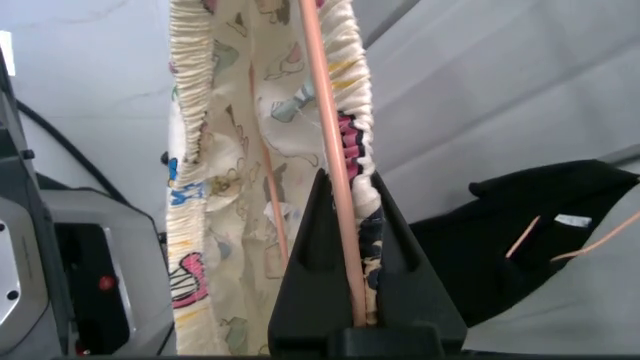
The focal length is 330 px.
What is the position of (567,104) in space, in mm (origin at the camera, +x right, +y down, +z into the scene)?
(479, -144, 617)

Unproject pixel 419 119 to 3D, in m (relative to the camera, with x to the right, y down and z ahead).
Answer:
(0.260, -0.155, 0.838)

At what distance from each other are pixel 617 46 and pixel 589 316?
0.494 metres

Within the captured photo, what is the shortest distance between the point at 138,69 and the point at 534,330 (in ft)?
4.486

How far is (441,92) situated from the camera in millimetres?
790

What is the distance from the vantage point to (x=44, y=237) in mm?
304

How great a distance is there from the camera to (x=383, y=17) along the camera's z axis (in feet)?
3.098

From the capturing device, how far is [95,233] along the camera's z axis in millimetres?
696

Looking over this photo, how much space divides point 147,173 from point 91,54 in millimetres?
439

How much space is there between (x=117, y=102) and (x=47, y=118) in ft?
0.630

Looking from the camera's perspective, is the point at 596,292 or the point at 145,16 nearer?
the point at 596,292

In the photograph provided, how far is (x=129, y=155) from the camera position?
1012 mm

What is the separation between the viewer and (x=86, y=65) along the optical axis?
1.027 m

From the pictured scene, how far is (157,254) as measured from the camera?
2.454 ft

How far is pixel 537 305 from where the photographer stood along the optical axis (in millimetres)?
667

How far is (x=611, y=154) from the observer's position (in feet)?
1.901

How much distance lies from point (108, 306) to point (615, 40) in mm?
1087

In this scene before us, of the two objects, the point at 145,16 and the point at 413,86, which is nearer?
the point at 413,86

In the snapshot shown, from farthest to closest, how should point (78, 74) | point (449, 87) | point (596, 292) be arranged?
point (78, 74) → point (449, 87) → point (596, 292)

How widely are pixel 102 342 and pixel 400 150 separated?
2.670ft

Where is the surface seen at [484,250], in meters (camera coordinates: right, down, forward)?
(0.236, 0.102, 0.459)

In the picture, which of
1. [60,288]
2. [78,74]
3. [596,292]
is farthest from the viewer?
[78,74]

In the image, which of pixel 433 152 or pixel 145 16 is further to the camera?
pixel 145 16
